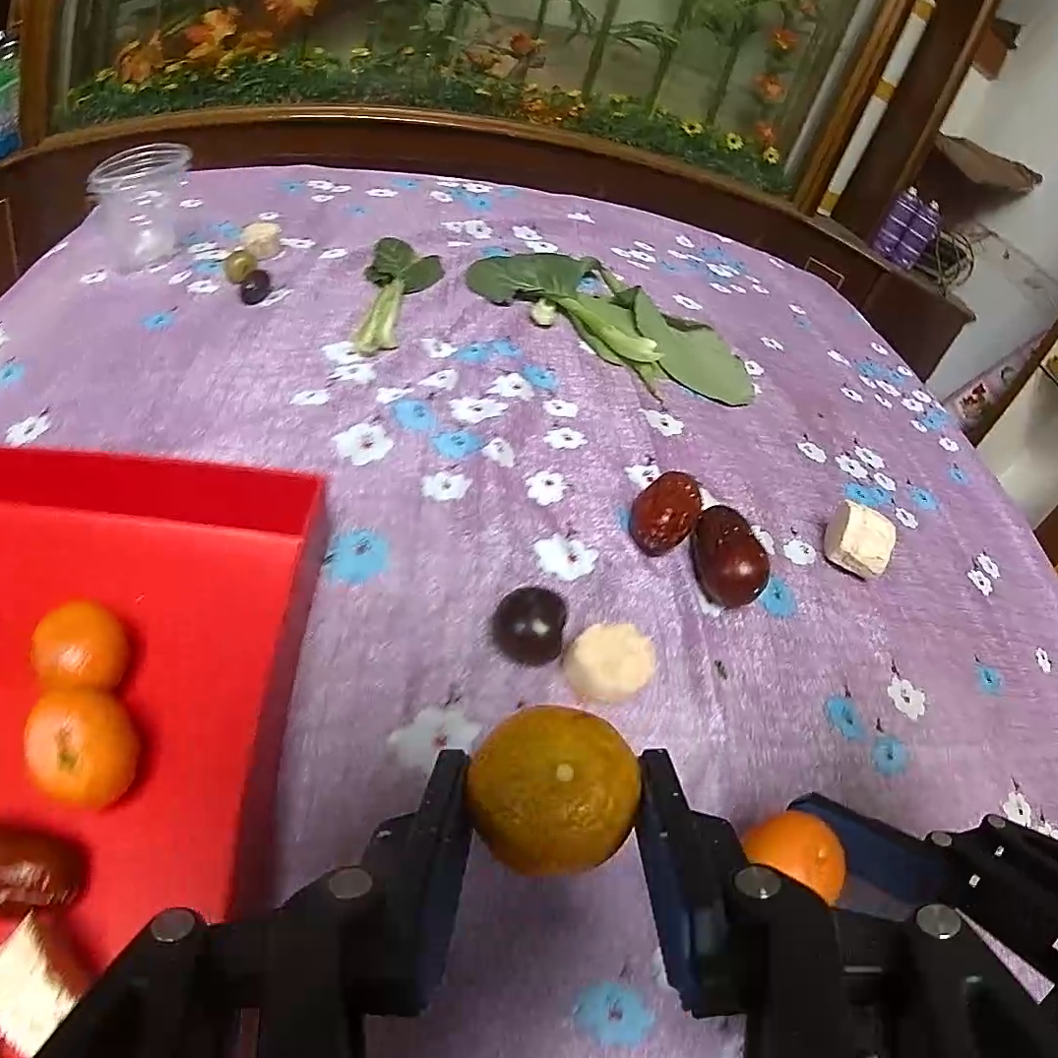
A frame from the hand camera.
[INFO] the dark round fruit at pixel x=532, y=615 width, estimated: 25 mm
[INFO] the tangerine at pixel x=84, y=748 to the dark round fruit at pixel x=532, y=615 dist: 148 mm
[INFO] less depth (the red tray vs the tangerine at pixel x=84, y=748): the tangerine
